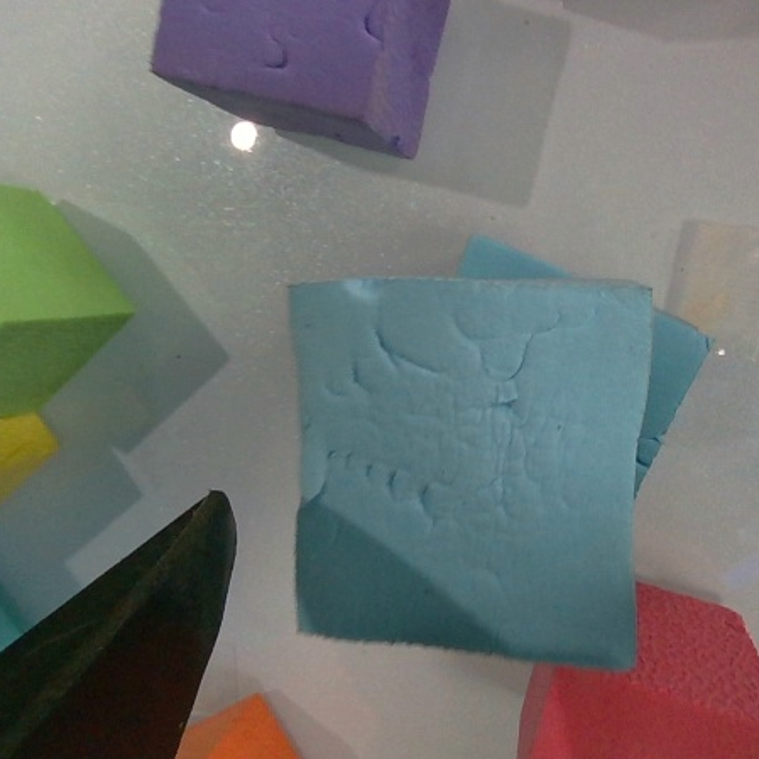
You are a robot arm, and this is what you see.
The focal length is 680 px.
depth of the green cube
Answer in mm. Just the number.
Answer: 193
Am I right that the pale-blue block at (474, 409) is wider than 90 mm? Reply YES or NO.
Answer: NO
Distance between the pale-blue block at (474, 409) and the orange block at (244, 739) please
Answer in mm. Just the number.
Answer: 194
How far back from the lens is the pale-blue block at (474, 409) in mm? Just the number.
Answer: 106
